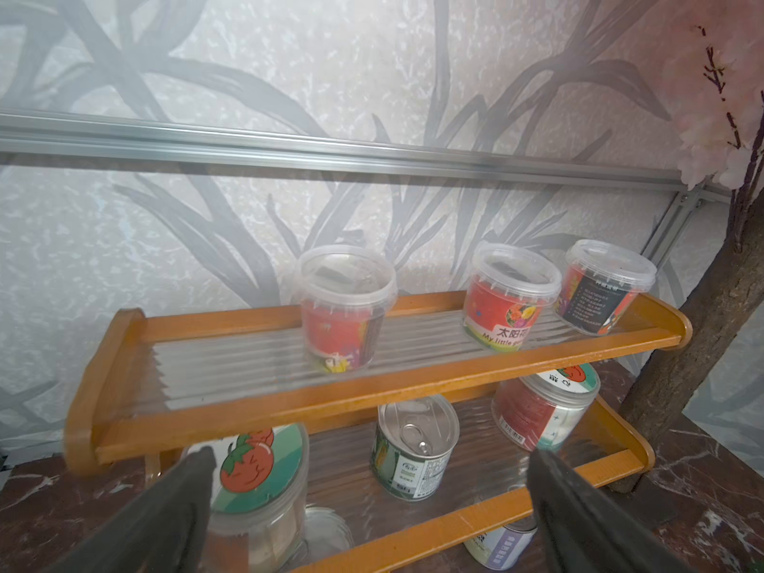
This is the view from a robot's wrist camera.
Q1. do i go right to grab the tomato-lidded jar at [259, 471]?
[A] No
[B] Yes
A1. A

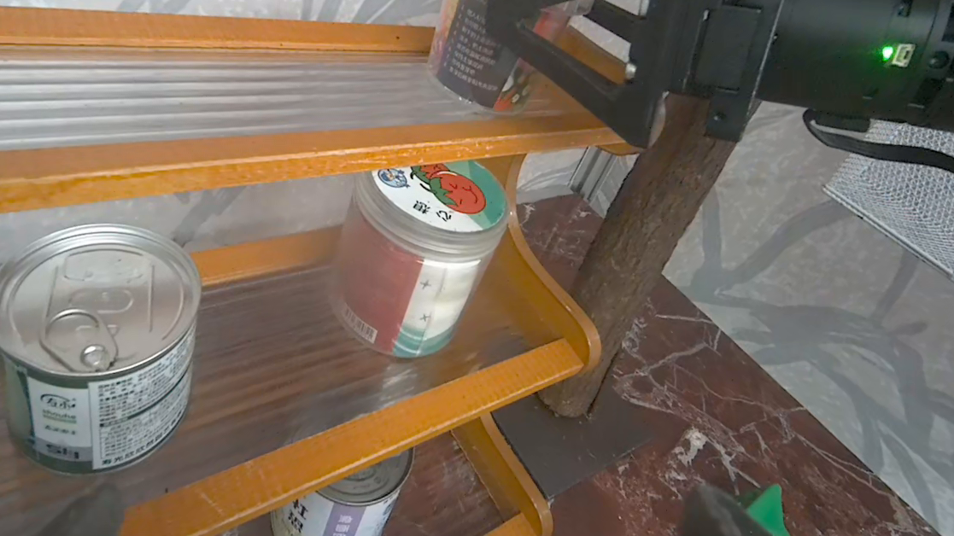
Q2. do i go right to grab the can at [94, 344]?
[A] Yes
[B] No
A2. B

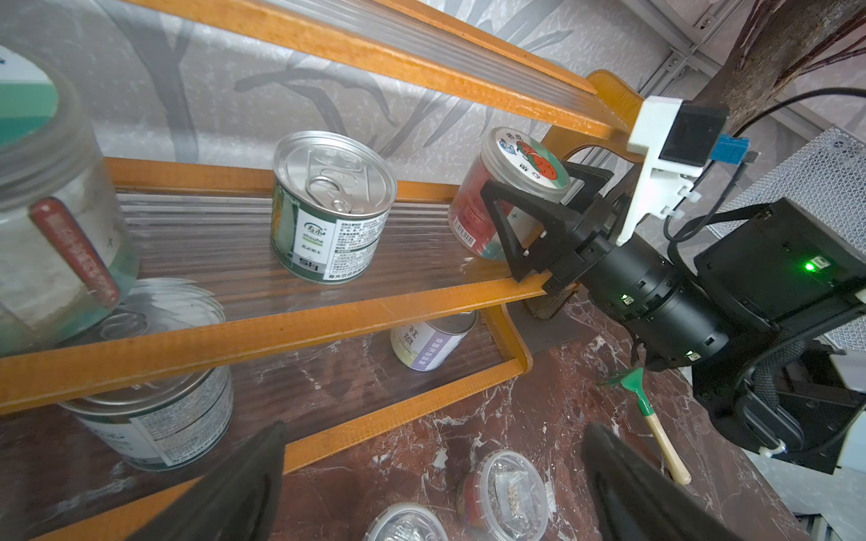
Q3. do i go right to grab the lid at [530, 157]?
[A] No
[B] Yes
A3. B

